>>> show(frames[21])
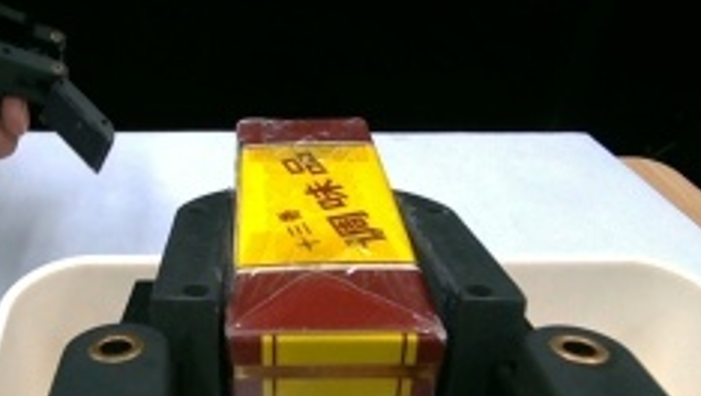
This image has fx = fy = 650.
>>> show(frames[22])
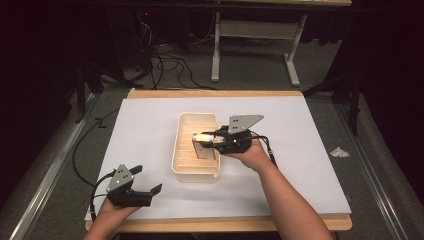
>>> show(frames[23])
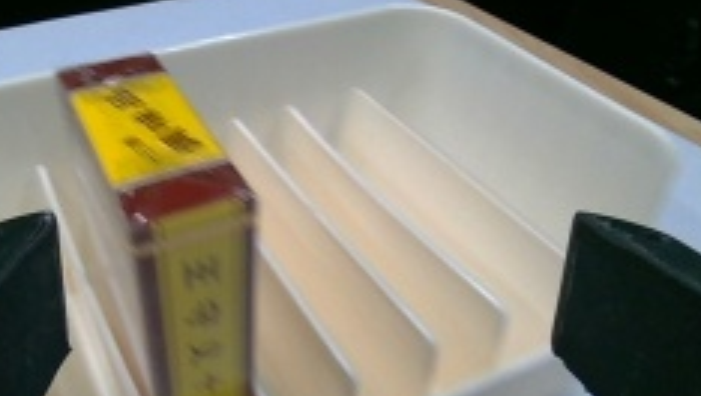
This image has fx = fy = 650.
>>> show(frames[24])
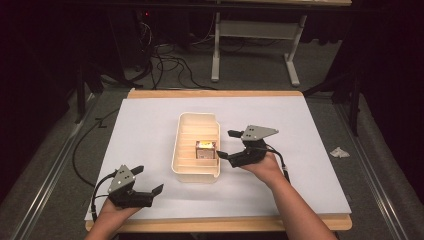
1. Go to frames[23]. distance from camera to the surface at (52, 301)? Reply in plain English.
Depth: 3.5 in.
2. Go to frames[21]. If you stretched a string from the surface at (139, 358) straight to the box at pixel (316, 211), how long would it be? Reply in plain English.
It's about 1.4 in.
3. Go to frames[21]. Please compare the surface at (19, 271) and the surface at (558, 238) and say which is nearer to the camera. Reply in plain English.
The surface at (19, 271) is closest.
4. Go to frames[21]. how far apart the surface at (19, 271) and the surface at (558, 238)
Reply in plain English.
That's roughly 12.3 in.
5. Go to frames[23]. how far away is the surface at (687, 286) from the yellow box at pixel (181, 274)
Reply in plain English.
Around 3.0 in, point to point.
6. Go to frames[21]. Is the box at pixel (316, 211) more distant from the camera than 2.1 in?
yes
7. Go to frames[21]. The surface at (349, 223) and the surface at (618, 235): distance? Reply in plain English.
About 14.8 in.
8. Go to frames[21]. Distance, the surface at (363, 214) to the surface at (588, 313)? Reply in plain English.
About 7.3 in apart.
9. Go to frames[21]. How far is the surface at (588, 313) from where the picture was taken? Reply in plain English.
Around 10.0 in.
